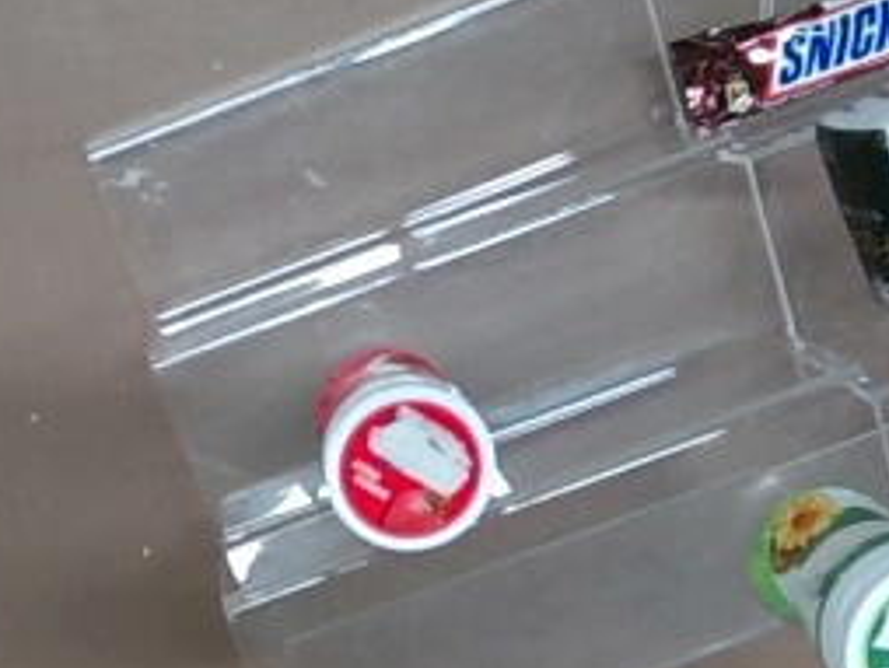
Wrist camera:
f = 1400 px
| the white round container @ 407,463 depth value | 40.7cm |
